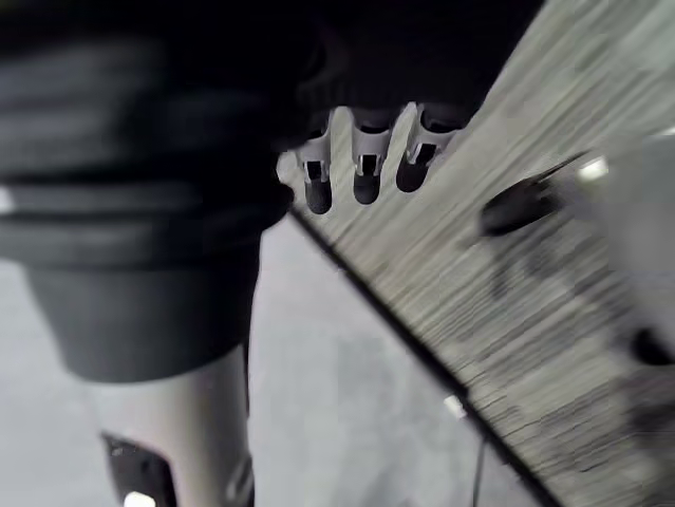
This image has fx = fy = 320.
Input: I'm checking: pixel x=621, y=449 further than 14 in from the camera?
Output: Yes
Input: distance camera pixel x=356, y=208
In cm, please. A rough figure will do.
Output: 73 cm
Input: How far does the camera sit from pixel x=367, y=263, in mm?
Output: 732 mm
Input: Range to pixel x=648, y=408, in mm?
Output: 520 mm
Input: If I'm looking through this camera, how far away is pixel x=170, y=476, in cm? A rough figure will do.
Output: 8 cm
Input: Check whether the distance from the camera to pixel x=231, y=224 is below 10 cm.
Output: Yes
